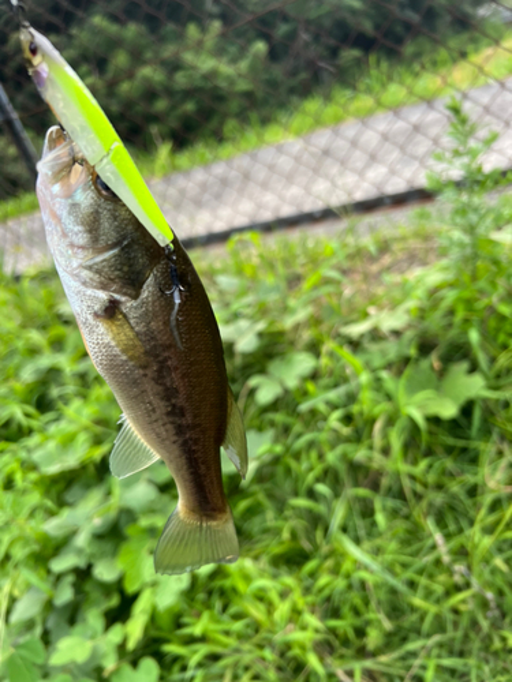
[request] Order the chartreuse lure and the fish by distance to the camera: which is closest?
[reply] the chartreuse lure
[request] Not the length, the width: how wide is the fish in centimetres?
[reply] 7.2 cm
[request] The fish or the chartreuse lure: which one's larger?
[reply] the fish
